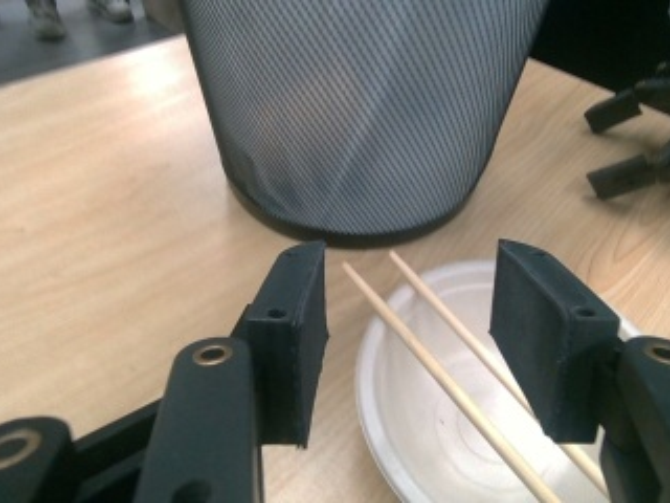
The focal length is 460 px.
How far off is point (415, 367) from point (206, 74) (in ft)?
0.633

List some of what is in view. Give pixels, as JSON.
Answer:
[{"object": "dark mesh bin", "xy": [361, 107]}]

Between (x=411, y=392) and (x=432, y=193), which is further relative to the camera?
(x=432, y=193)

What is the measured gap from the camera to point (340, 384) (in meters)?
0.228

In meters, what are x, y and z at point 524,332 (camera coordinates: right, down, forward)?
(0.037, 0.016, 0.087)

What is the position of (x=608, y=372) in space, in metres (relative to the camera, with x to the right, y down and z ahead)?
(0.043, 0.019, 0.069)

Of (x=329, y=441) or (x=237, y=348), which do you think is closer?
(x=237, y=348)

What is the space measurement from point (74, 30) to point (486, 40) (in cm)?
213.2

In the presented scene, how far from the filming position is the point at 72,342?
242mm

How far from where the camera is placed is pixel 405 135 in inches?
9.26

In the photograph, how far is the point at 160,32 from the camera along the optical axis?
1869 mm

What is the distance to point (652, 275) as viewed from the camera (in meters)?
0.280

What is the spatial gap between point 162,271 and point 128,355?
0.182 ft

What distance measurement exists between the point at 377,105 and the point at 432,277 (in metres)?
0.088

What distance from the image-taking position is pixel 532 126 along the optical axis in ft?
1.297

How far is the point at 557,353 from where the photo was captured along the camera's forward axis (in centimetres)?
7.4

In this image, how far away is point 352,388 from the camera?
0.744ft

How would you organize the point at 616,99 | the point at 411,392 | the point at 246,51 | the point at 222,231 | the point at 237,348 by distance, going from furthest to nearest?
the point at 616,99 > the point at 222,231 > the point at 246,51 > the point at 411,392 > the point at 237,348
